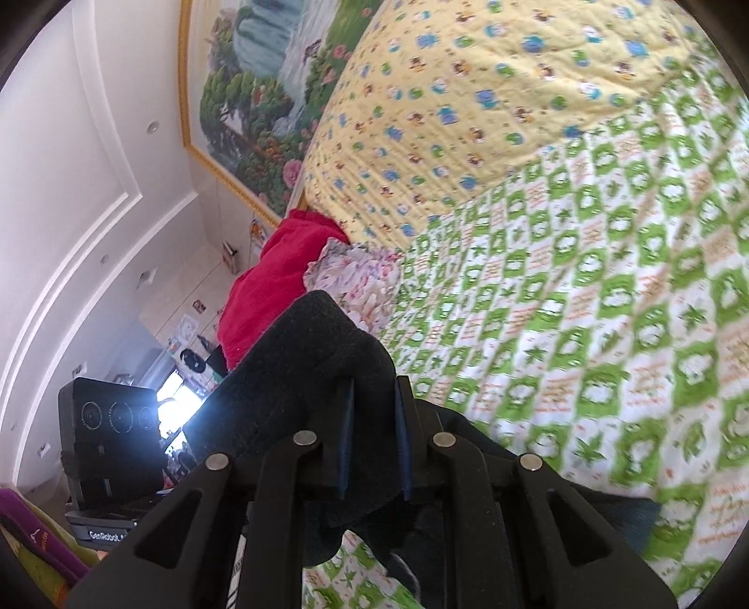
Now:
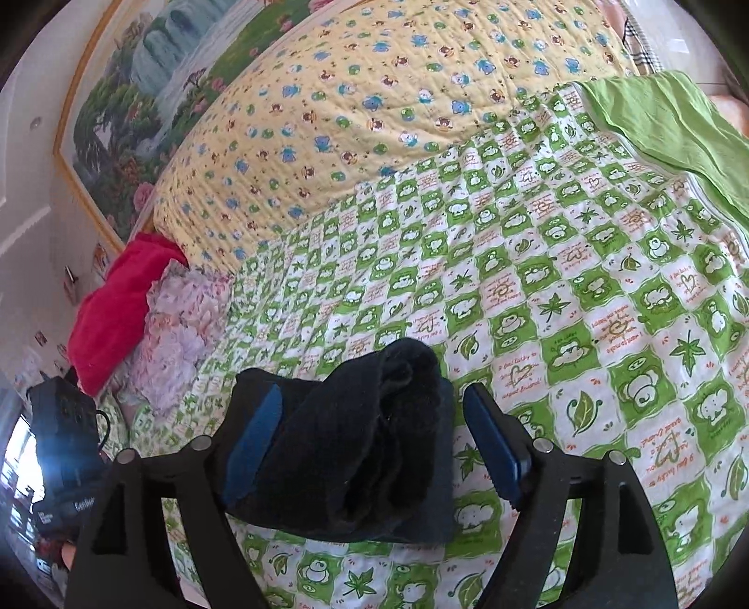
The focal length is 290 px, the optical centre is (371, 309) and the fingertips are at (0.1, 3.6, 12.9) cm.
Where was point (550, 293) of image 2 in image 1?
out of view
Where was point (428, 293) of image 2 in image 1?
[650, 326]
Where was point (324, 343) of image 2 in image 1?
[512, 370]
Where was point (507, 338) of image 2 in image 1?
out of view
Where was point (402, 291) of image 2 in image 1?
[617, 312]
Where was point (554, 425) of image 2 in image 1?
out of view
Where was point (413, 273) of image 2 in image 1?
[629, 286]
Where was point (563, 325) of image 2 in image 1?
out of view
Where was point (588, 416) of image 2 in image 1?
out of view
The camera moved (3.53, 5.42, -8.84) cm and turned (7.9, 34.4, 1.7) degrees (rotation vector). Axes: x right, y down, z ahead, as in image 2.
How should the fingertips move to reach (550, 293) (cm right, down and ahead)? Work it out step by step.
Same point in image 1: out of view, so can't triangulate
Depth by eye: about 21.2 cm
Right of the camera: about 15.2 cm
Down from the camera: about -1.4 cm
From the fingertips = (right, down, depth) - fingertips = (15.2, -1.4, 21.2) - (0.1, 3.6, 12.9) = (15.1, -5.0, 8.3) cm
Between the fingers? no
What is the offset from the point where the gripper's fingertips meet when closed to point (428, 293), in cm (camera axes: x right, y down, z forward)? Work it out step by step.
Same point in image 1: (650, 326)
Lens distortion: significant, but it mostly cancels in the depth
Without the rotation = (650, 326) rotated by (-7.9, -34.4, -1.7) degrees = (422, 354)
Parallax in y = 354 - 293 = 61 px
Pixels from centre = 354 - 309 = 45 px
Depth = (focal length * move down - pixels from centre * move ahead) / parallax = (290 * 5.42 - 45 * (-8.84)) / 61 = (1571.8 - (-397.8)) / 61 = 1969.6 / 61 = 32.3 cm
Right of the camera = (x - centre x) * depth / focal length = (428 - 371) * 32.3 / 290 = 6.3 cm
Down from the camera = (y - centre y) * depth / focal length = (293 - 309) * 32.3 / 290 = -1.8 cm
From the fingertips = (right, down, depth) - fingertips = (6.3, -1.8, 32.3) - (0.1, 3.6, 12.9) = (6.2, -5.4, 19.4) cm
Between the fingers? no
